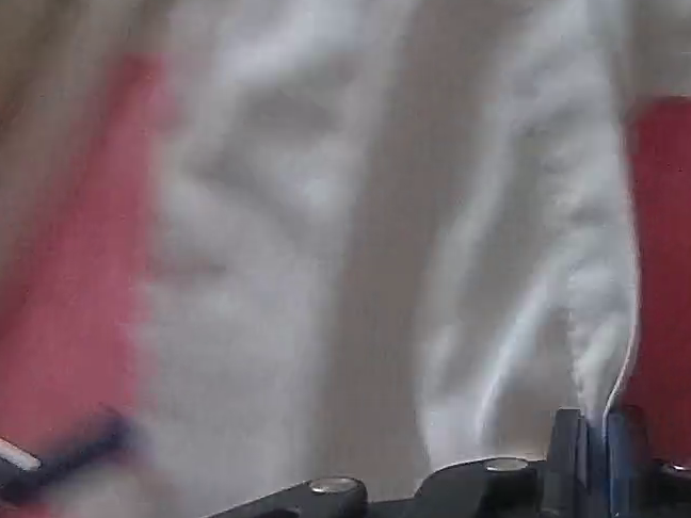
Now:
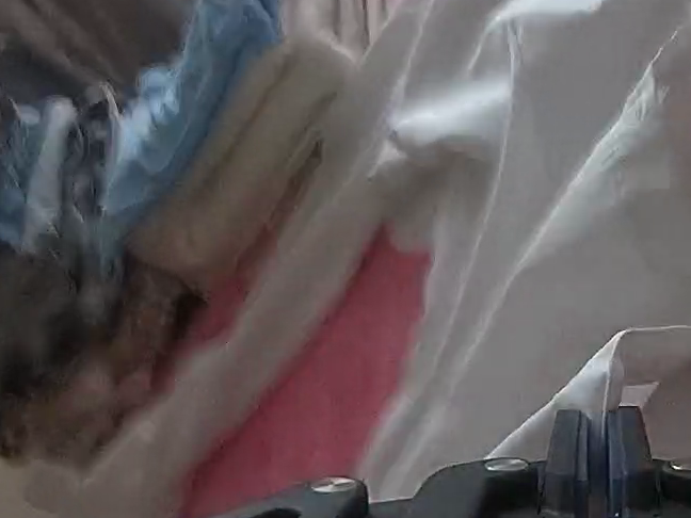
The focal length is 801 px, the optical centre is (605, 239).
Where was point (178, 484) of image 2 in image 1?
out of view
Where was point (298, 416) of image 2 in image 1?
[61, 247]
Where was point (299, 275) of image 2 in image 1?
[55, 106]
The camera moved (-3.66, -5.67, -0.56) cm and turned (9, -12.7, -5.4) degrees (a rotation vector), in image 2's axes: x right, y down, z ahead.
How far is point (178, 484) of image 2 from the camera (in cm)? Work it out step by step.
In image 1: out of view, so can't triangulate
Depth ~ 43.2 cm
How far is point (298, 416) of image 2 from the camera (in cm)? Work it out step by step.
In image 1: (61, 247)
Lens distortion: too large to triangulate
Depth ~ 40.9 cm
